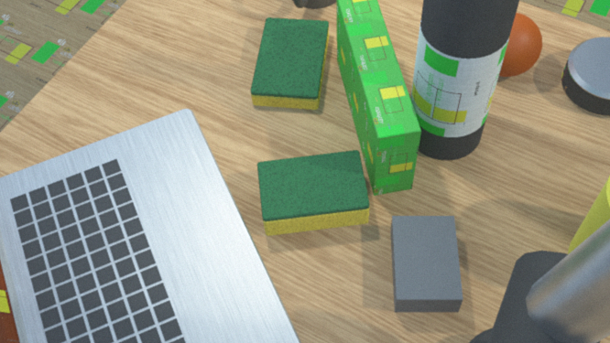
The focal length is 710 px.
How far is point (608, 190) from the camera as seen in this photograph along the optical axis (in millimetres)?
560

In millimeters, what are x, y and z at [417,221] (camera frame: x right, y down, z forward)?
(102, 46, 647)

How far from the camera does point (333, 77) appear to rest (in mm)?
784

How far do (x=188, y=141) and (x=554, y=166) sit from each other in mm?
369

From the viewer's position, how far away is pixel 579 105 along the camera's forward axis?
0.739 metres

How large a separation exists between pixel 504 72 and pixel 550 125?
7.2 centimetres

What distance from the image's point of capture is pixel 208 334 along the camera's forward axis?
614mm

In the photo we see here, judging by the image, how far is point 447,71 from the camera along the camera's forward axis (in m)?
0.610

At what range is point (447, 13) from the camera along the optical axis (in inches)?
22.19

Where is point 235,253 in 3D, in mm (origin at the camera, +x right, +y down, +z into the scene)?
(-64, 76, 656)

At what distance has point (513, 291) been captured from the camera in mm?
464

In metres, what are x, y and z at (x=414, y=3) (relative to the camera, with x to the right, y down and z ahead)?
(0.128, -0.198, 0.840)

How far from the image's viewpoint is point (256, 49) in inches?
31.94

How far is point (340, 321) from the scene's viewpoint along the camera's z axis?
2.060ft

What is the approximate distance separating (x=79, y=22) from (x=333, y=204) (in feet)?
4.310

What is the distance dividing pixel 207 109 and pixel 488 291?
0.347m

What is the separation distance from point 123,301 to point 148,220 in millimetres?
84
